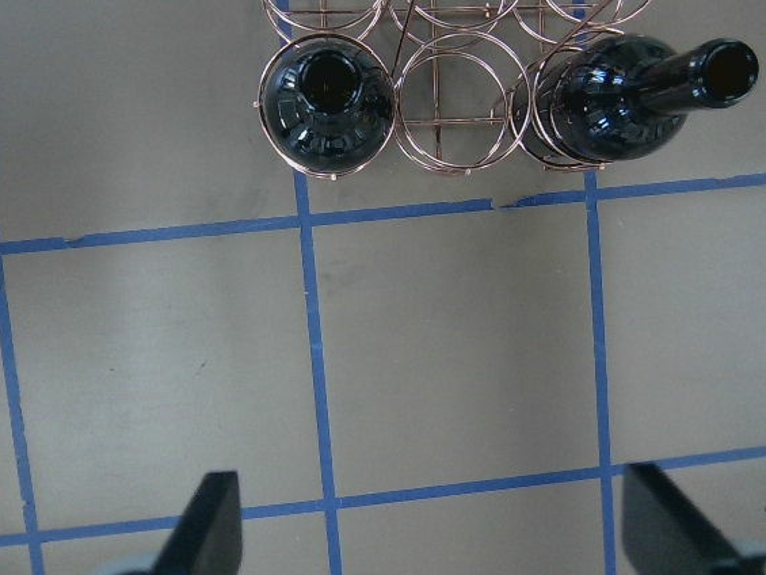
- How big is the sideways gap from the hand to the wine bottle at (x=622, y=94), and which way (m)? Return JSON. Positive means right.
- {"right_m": 0.116}
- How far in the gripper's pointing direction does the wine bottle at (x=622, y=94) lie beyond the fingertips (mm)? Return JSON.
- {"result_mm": 184}
